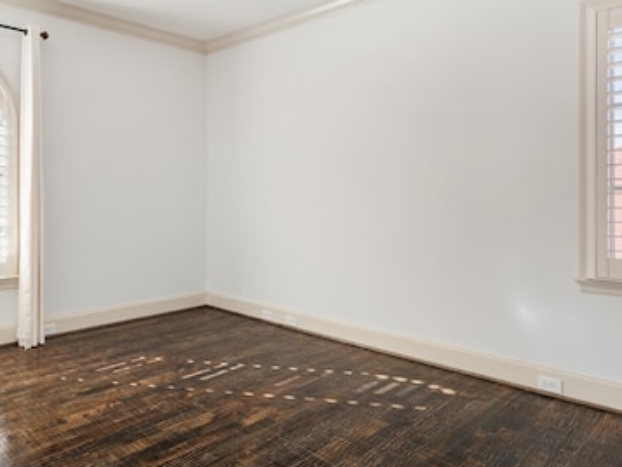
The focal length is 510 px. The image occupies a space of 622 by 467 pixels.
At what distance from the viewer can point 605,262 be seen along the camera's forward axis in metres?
3.35

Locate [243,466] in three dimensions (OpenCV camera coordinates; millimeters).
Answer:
(-342, 1124, 2567)

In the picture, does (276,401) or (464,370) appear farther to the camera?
(464,370)

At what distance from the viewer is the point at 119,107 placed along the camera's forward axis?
493cm

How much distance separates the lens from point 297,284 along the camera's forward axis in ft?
16.6

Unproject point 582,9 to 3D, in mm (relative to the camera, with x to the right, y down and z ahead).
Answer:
(1684, -1410, 3324)

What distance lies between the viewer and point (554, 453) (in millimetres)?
2862

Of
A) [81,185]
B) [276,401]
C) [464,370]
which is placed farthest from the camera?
[81,185]

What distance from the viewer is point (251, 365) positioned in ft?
13.1

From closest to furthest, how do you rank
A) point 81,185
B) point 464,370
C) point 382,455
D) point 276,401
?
1. point 382,455
2. point 276,401
3. point 464,370
4. point 81,185

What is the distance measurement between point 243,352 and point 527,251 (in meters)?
2.26

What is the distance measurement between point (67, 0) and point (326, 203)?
2.99 meters

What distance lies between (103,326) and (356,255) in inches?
98.6

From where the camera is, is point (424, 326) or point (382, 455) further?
point (424, 326)

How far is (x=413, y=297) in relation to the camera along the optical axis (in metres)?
4.21

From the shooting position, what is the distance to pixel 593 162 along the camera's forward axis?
3338 millimetres

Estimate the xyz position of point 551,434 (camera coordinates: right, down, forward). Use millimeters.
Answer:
(1297, 1090, 3070)

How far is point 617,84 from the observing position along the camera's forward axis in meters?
3.23

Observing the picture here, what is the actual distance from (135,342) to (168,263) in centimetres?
123

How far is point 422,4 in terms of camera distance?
13.2 ft

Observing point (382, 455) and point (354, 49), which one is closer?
point (382, 455)

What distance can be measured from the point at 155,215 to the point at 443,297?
3020 mm

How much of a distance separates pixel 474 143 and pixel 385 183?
0.79 meters
